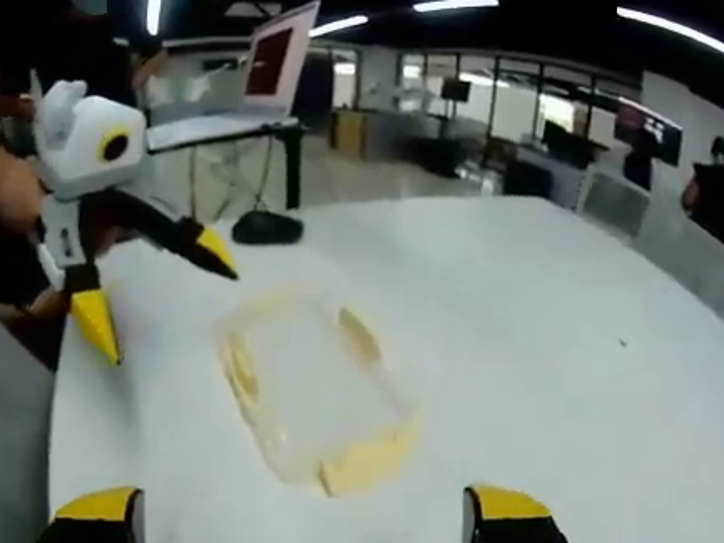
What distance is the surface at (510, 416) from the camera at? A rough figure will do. About 250 mm.
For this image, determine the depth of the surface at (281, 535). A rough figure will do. About 151 mm.
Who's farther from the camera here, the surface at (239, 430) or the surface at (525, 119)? The surface at (525, 119).
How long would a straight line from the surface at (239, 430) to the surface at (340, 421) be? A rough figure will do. About 70 mm.
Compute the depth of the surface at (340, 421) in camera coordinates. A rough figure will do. About 230 mm.
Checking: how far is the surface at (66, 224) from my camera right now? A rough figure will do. About 180 mm.
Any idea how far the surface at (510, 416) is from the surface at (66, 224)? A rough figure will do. About 363 mm.
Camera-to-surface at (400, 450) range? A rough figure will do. About 215 mm.
